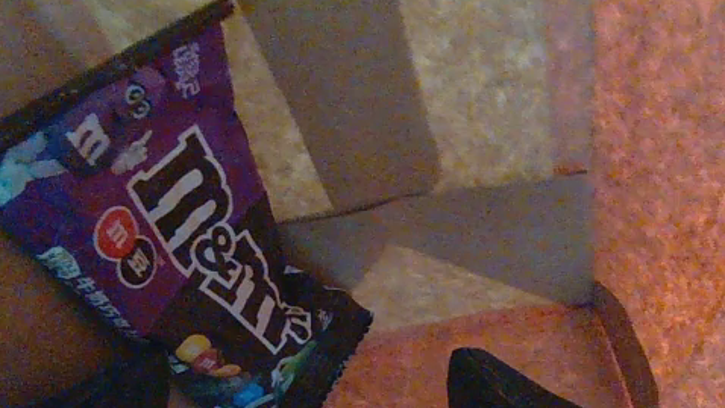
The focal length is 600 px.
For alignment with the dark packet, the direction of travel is left.
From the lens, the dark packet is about 5 inches away.
